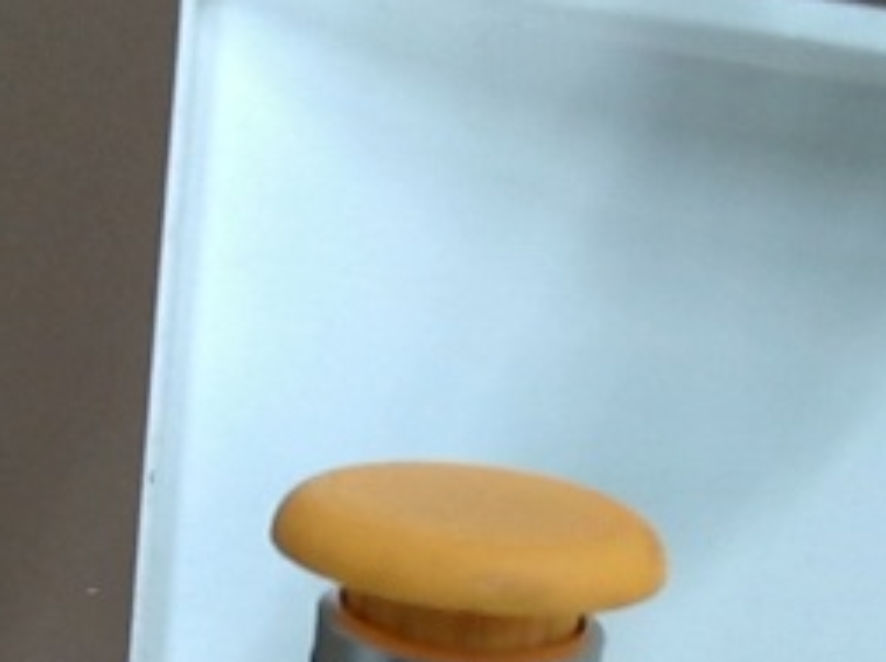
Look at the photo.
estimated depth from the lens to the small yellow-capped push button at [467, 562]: 13.4 centimetres
